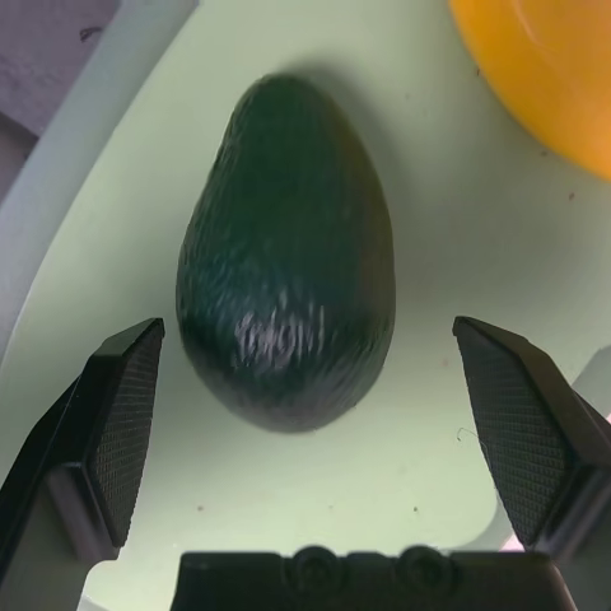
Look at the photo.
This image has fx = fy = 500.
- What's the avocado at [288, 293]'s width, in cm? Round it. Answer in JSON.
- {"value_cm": 5}
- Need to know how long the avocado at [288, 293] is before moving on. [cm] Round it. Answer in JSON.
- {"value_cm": 10}
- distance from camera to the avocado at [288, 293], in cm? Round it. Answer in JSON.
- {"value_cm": 11}
